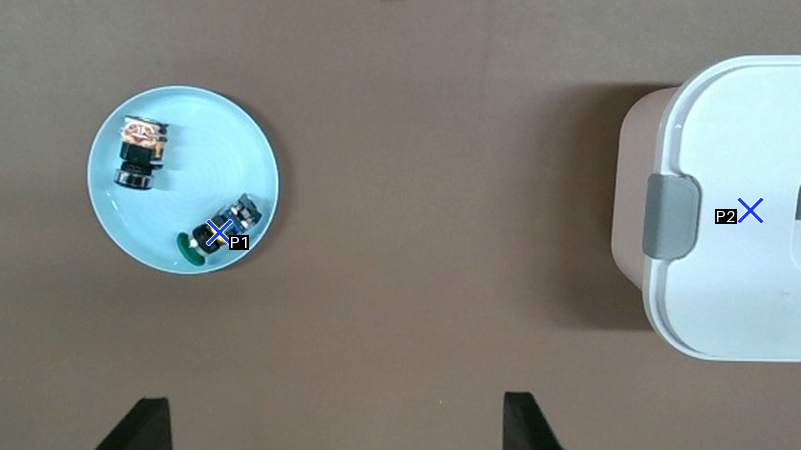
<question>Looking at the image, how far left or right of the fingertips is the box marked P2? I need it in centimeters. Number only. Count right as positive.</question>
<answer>29.1</answer>
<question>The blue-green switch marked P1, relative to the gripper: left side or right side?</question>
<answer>left</answer>
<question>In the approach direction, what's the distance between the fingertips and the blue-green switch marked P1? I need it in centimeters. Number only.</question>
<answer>37.1</answer>
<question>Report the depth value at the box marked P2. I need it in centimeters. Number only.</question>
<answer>42.1</answer>
